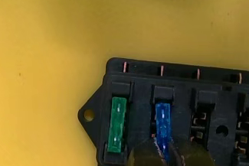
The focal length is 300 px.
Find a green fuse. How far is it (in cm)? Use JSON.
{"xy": [116, 125], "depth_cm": 11.0}
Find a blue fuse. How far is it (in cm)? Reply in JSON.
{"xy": [162, 119], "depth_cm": 10.8}
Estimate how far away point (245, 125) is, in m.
0.116
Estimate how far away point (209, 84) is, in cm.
11.3
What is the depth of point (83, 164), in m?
0.132
